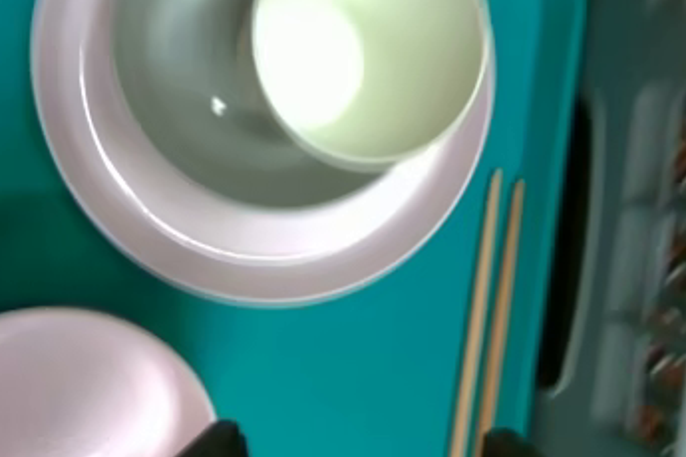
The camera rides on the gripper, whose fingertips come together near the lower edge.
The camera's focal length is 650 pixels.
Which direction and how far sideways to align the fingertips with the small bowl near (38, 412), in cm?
13.0 centimetres left.
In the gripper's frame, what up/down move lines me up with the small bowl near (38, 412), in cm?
10.8 centimetres down.
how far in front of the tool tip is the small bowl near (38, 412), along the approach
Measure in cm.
12.6 centimetres.
